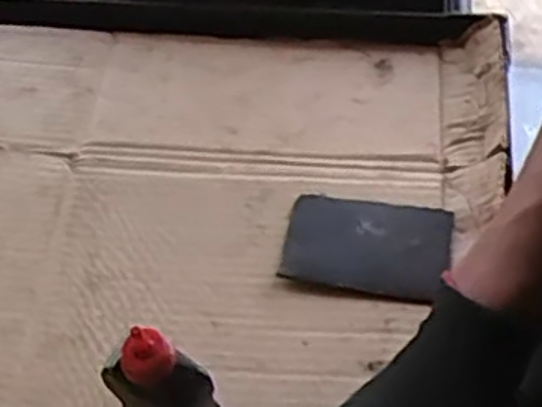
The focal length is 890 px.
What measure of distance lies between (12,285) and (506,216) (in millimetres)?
351

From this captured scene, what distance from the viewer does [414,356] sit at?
431mm

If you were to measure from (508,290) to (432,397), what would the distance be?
0.07 m

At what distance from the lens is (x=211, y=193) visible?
64.5 centimetres

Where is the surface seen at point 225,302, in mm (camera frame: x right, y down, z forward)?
(-30, 66, 600)

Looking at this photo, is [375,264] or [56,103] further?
[56,103]

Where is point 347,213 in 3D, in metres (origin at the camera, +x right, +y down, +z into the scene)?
(0.053, 0.007, 0.622)

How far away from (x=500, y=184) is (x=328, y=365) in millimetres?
168

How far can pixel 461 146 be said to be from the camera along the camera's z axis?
25.58 inches

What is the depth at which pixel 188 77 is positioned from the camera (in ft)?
2.32

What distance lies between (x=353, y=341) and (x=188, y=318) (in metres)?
0.11

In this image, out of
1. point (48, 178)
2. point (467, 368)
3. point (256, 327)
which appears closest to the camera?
point (467, 368)

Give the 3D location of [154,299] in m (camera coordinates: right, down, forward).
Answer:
(-0.077, 0.063, 0.598)

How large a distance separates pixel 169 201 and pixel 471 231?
0.21 metres

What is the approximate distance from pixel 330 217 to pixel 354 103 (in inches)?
4.33

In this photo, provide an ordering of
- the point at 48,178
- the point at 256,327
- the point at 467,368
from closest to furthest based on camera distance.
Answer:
the point at 467,368 → the point at 256,327 → the point at 48,178

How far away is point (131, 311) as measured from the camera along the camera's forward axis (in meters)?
0.59

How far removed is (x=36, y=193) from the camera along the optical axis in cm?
64.6

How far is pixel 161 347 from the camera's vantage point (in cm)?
46.0

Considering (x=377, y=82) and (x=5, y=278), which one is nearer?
(x=5, y=278)

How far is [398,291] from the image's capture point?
1.936 feet

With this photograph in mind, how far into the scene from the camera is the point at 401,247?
1.980 ft

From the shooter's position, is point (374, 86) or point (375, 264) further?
point (374, 86)
